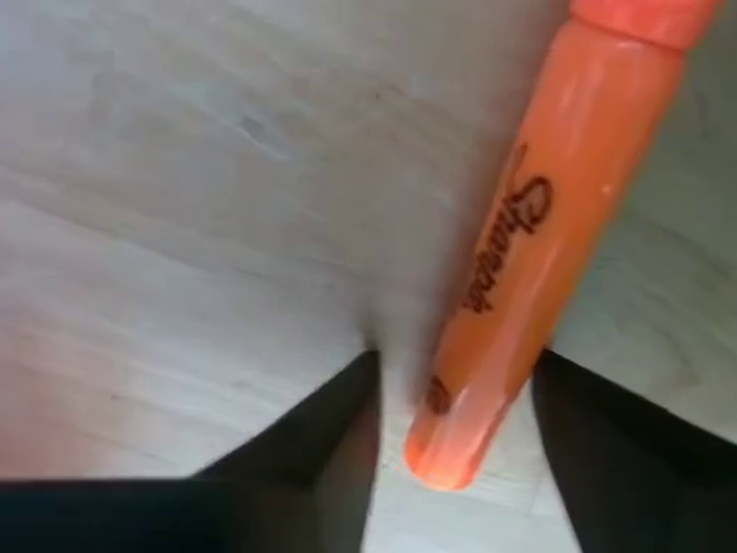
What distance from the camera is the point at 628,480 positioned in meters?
0.065

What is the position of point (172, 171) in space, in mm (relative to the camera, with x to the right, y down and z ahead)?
(-32, -17, 84)

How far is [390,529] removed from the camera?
142mm

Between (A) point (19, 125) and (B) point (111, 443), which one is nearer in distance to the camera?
(A) point (19, 125)

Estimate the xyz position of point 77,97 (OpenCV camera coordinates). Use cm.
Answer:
(-4.4, -2.7, 7.8)

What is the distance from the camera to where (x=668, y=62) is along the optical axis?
0.059 metres

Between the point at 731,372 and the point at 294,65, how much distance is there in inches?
3.98

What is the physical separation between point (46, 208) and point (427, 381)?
7.9 cm

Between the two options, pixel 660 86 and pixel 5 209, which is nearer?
pixel 660 86

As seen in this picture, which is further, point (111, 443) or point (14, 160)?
point (111, 443)

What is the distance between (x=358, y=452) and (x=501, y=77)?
62 mm

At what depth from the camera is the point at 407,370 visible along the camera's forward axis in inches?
4.14

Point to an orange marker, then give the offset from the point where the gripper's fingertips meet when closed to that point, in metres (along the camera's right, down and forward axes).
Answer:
[525,263], offset (0.006, -0.022, -0.034)

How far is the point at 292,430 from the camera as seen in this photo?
70 millimetres

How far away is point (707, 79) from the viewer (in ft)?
0.222

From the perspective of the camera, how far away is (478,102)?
73 millimetres

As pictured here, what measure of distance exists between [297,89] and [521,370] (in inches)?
2.31

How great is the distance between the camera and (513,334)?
81 mm
